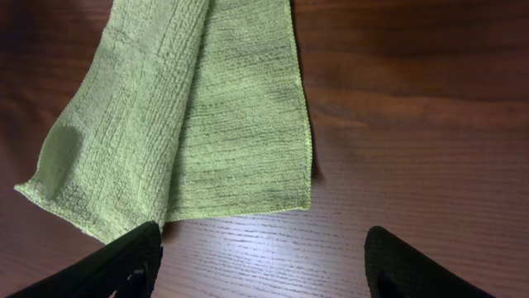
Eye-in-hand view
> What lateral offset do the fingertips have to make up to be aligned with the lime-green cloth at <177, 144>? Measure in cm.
6.8cm left.
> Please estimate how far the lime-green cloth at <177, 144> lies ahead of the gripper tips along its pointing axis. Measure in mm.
124mm.
